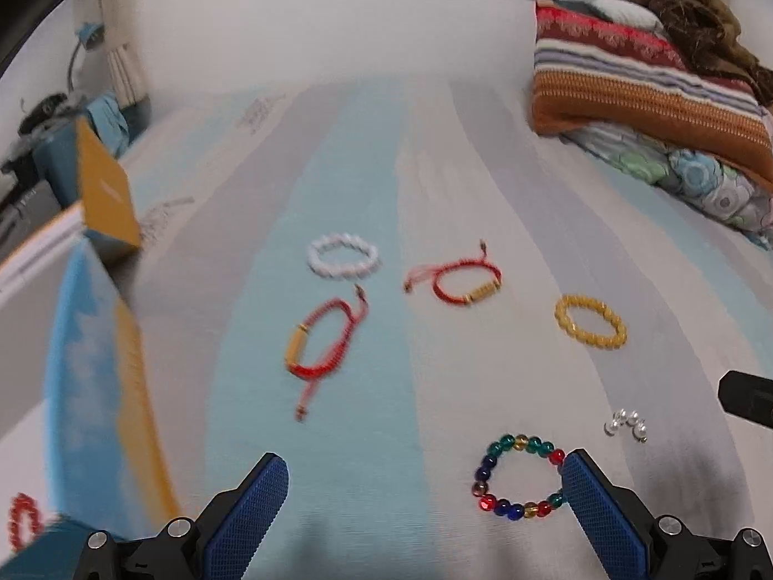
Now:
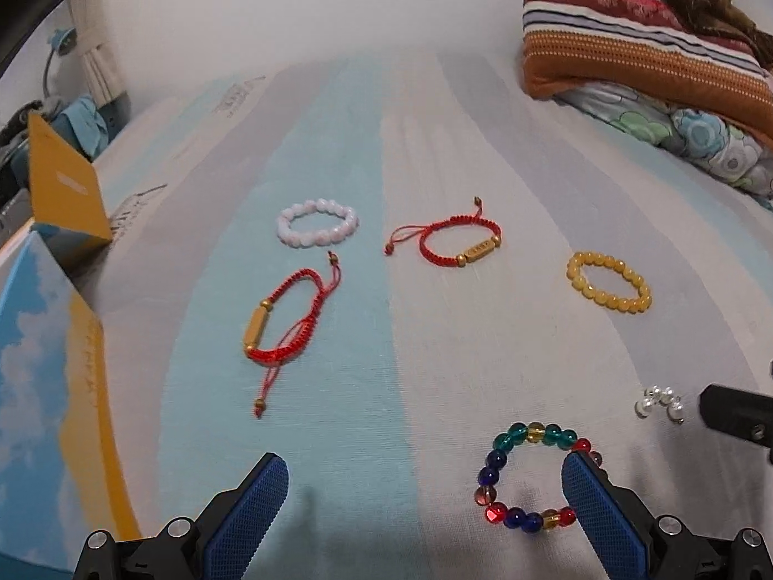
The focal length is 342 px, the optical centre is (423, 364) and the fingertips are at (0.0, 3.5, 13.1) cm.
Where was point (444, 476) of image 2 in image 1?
[446, 473]
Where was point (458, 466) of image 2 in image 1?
[458, 466]
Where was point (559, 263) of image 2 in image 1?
[549, 304]
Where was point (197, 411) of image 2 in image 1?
[244, 415]
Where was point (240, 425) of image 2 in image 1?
[285, 428]
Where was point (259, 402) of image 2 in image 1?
[302, 410]
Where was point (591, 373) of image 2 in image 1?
[569, 398]
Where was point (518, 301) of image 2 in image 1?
[512, 336]
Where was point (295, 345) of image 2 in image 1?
[332, 364]
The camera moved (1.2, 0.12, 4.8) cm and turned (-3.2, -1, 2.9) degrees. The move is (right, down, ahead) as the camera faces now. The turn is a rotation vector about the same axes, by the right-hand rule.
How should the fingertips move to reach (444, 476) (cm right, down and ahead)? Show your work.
Match in image 1: (446, 473)
Lens distortion: small
With the camera's turn undone = (446, 473) rotated by (3.2, 1, -2.9) degrees = (457, 451)
Disparity in y = 451 - 476 = -25 px
Pixels from centre = 451 - 364 = 87 px
Depth = (focal length * move down - pixels from centre * move ahead) / disparity = (342 * 0.12 - 87 * 4.8) / (-25) = (41.04 - 417.6) / (-25) = -376.56 / (-25) = 15.1 cm
Right of the camera ~ 0.9 cm
Down from the camera ~ 5.1 cm
From the fingertips = (right, down, depth) - fingertips = (0.9, 5.1, 15.1) - (0.0, 3.5, 13.1) = (0.9, 1.6, 2.0) cm
Between the fingers? no
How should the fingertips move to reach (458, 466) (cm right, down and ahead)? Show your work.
Match in image 1: (458, 466)
Lens distortion: small
With the camera's turn undone = (458, 466) rotated by (3.2, 1, -2.9) degrees = (468, 444)
Disparity in y = 444 - 466 = -22 px
Pixels from centre = 444 - 364 = 80 px
Depth = (focal length * move down - pixels from centre * move ahead) / disparity = (342 * 0.12 - 80 * 4.8) / (-22) = (41.04 - 384) / (-22) = -342.96 / (-22) = 15.6 cm
Right of the camera = (x - centre x) * depth / focal length = (458 - 423) * 15.6 / 342 = 1.6 cm
Down from the camera = (y - centre y) * depth / focal length = (466 - 364) * 15.6 / 342 = 4.7 cm
From the fingertips = (right, down, depth) - fingertips = (1.6, 4.7, 15.6) - (0.0, 3.5, 13.1) = (1.6, 1.2, 2.5) cm
Between the fingers? no
